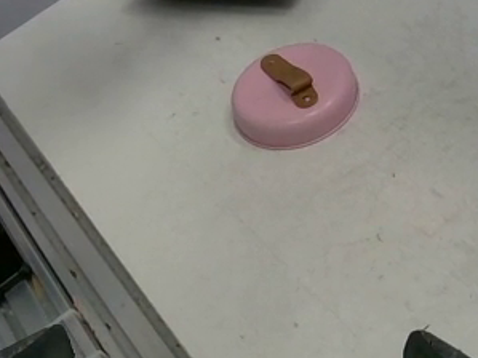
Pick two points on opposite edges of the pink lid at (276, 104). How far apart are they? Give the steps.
Real span ≈ 10.5 cm
Endpoints: (235, 123), (352, 70)
Apparent span = √((352 − 235)² + (123 − 70)²) = 128 px
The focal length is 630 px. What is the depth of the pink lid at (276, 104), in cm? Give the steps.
Distance from the camera = focal length × real span / apparent span = 630 × 10.5 / 128 = 51.7 cm
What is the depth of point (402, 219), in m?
0.447
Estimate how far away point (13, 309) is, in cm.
51.3
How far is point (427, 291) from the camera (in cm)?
41.0
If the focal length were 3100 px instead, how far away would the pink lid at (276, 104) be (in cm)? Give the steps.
Distance from the camera = focal length × real span / apparent span = 3100 × 10.5 / 128 = 254.3 cm
